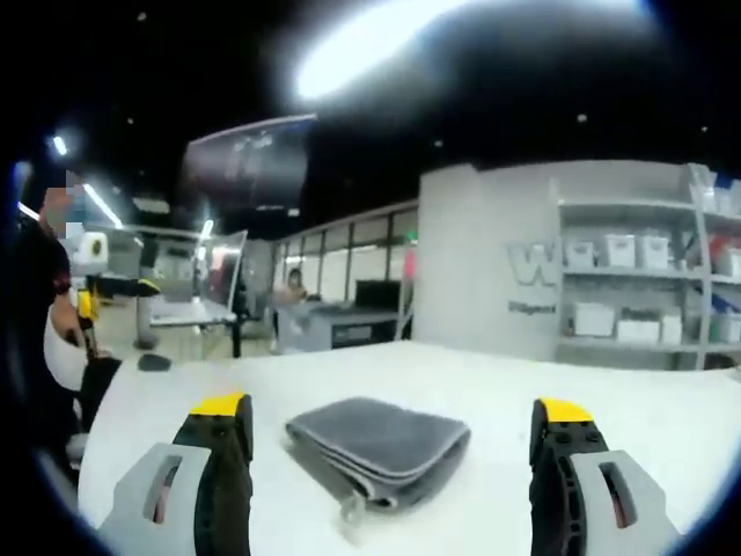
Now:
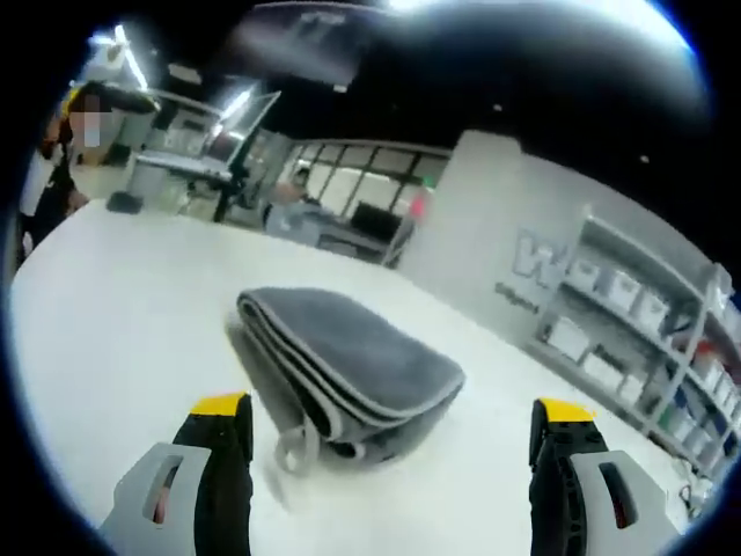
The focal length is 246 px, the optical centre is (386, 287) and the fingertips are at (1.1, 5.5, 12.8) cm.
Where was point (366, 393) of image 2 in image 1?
[385, 466]
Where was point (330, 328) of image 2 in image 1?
[354, 428]
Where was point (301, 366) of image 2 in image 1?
[340, 461]
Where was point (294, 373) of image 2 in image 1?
[337, 466]
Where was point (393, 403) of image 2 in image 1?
[407, 466]
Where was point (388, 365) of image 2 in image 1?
[399, 442]
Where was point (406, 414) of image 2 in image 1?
[419, 469]
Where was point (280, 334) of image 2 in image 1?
[320, 444]
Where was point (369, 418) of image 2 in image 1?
[391, 481]
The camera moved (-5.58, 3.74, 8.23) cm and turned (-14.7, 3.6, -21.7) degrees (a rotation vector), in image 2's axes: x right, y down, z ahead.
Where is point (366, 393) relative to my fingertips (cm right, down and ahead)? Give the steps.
Same point in image 1: (385, 466)
Lens distortion: too large to triangulate
Depth ≈ 13.9 cm
Right of the camera ≈ -1.2 cm
Down from the camera ≈ 6.4 cm
Offset = (right, down, depth) - fingertips = (-1.2, 6.4, 13.9) - (1.1, 5.5, 12.8) = (-2.3, 0.9, 1.1) cm
Is that point where the fingertips would close? maybe
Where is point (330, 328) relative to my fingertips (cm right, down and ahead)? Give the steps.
Same point in image 1: (354, 428)
Lens distortion: too large to triangulate
Depth ≈ 20.1 cm
Right of the camera = (x - centre x) * depth / focal length = (330 - 386) * 20.1 / 246 = -4.6 cm
Down from the camera = (y - centre y) * depth / focal length = (328 - 287) * 20.1 / 246 = 3.4 cm
Offset = (right, down, depth) - fingertips = (-4.6, 3.4, 20.1) - (1.1, 5.5, 12.8) = (-5.7, -2.1, 7.3) cm
Is that point where the fingertips would close? no
